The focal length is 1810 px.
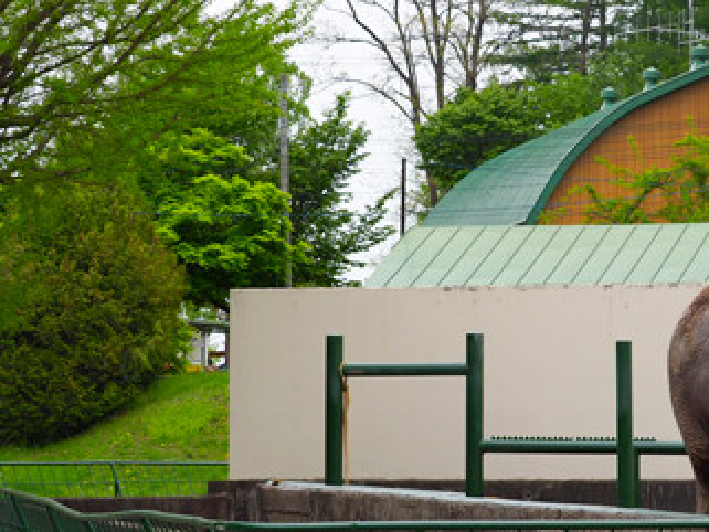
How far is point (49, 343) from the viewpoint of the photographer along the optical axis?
38828mm

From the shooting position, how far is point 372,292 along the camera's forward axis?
20.6 metres

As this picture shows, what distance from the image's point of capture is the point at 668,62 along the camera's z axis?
55.5 metres

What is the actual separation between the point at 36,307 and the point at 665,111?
1367 centimetres

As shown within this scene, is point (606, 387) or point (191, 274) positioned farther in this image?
point (191, 274)

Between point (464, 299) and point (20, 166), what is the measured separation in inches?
205

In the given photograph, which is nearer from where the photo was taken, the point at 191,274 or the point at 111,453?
the point at 111,453

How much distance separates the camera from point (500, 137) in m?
52.6

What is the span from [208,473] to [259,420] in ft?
18.2

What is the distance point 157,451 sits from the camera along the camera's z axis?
3592cm

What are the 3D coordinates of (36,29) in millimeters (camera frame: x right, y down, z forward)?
(-3448, -2563, 19748)

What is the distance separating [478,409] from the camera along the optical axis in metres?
15.0

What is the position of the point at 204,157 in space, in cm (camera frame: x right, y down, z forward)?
(-416, -300, 5024)

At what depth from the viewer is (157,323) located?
39.7 m

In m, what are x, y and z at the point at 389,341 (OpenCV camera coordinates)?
(0.40, 0.86, 20.57)

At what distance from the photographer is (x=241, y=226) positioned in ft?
167

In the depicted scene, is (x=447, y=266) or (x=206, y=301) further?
(x=206, y=301)

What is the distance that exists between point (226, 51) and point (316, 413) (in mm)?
4231

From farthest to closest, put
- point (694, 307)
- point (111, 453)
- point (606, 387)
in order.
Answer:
1. point (111, 453)
2. point (606, 387)
3. point (694, 307)

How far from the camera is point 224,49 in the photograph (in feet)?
66.5

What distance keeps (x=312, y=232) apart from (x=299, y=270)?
215 cm

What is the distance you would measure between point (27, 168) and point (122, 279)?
18740 mm

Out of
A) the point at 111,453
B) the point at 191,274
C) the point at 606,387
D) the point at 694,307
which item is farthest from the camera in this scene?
the point at 191,274
